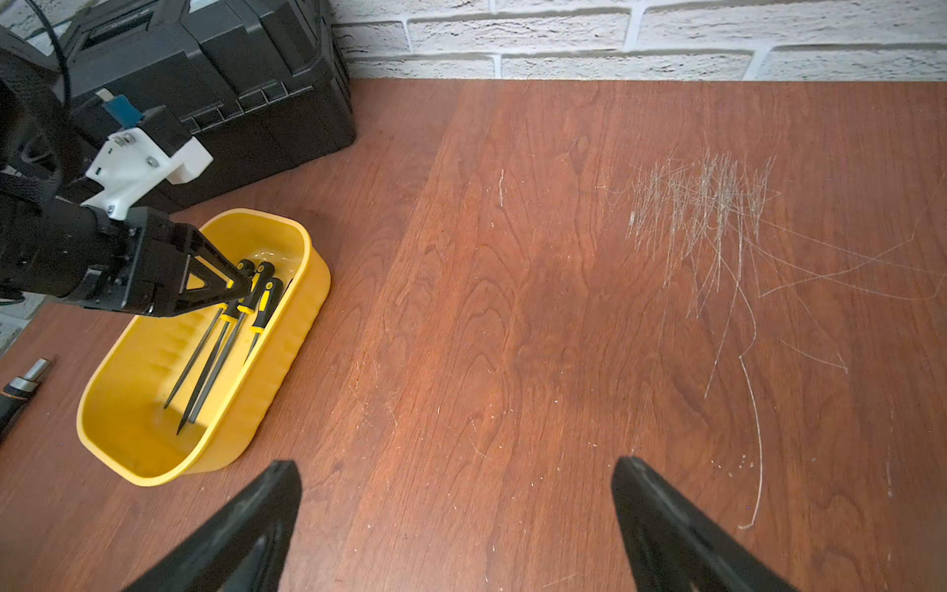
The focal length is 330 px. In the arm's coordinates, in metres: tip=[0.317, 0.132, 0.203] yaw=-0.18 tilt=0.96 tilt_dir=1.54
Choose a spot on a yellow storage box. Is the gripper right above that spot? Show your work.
Yellow storage box: at (126, 428)
Going straight down, the gripper lands at: (508, 479)
Offset right in the image ≈ -0.366 m
Offset up in the image ≈ 0.036 m
Image right, in the arm's axes = (cos(yaw), sin(yaw)) = (cos(-0.18), sin(-0.18)) = (0.984, -0.179)
Image up, in the arm's axes = (-sin(yaw), cos(yaw)) = (0.179, 0.984)
Move = offset right * image right + offset up * image up = -0.366 * (0.984, -0.179) + 0.036 * (0.179, 0.984) = (-0.354, 0.101) m
Goal = tip + move = (0.317, 0.132) + (-0.354, 0.101) = (-0.037, 0.233) m
Distance to move = sqrt((-0.354)^2 + 0.101^2) = 0.368 m
Lined up (within 0.02 m)? 0.368 >= 0.02, so no
